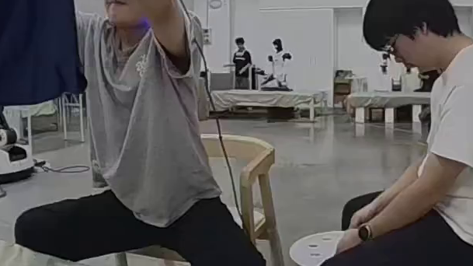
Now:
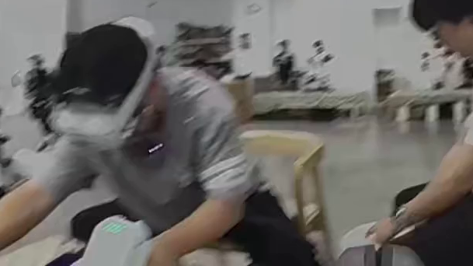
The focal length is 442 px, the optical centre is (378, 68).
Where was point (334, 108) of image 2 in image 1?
[291, 107]
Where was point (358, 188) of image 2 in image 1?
[312, 192]
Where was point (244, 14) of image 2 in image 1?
[205, 9]
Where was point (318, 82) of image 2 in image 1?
[275, 81]
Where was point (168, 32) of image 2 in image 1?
hidden
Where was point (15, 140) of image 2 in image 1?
out of view
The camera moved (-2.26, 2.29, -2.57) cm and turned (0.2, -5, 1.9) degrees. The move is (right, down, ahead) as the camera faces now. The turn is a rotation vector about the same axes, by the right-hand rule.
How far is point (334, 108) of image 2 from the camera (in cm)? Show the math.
Same point in image 1: (291, 107)
Lens distortion: small
Without the rotation = (291, 107) rotated by (-0.2, 5, -1.9) degrees = (332, 110)
Disparity in x = 332 - 334 = -2 px, too small to triangulate
Depth by eye ≈ 829.4 cm
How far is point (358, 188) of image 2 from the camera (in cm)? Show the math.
Same point in image 1: (312, 192)
Lens distortion: small
Without the rotation = (312, 192) rotated by (-0.2, 5, -1.9) degrees = (355, 194)
Disparity in y = 194 - 188 = 6 px, too small to triangulate
Depth by eye ≈ 366.6 cm
